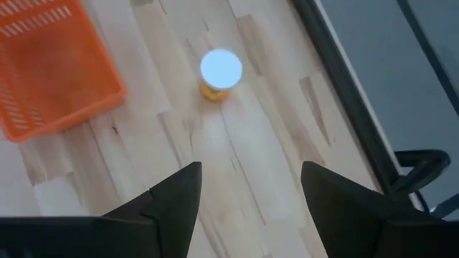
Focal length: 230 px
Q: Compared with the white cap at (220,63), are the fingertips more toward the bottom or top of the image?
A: bottom
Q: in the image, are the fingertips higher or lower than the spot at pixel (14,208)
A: higher
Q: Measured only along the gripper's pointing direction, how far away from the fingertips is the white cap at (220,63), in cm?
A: 16.0 cm
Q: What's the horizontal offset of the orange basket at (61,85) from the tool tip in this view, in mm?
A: 213 mm to the left
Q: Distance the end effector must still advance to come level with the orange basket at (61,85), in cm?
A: 18.2 cm
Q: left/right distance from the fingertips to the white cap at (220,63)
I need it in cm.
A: 2.1 cm to the left
